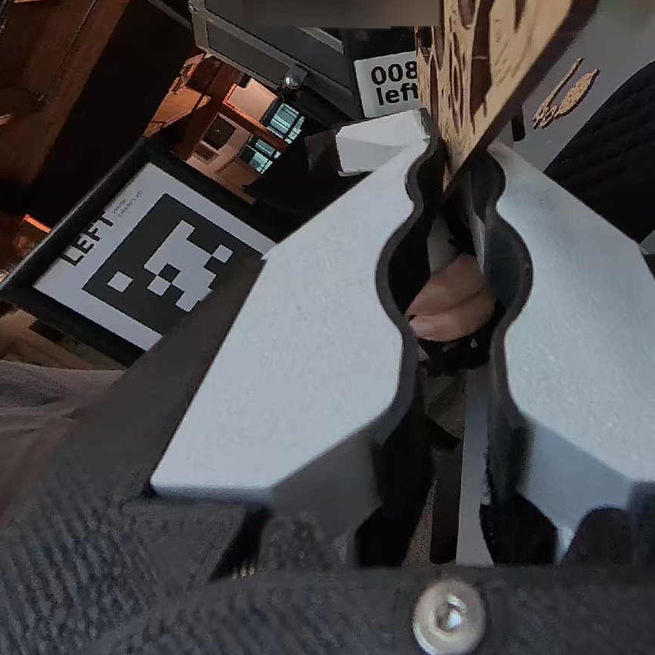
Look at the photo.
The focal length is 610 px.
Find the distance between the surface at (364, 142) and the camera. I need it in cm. about 17.9 cm
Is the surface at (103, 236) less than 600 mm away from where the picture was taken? no
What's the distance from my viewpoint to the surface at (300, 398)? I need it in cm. about 7.9 cm
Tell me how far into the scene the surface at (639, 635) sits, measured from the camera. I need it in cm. about 5.1 cm
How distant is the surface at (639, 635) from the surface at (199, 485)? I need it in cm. about 4.4 cm
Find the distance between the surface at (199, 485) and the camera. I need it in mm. about 74 mm
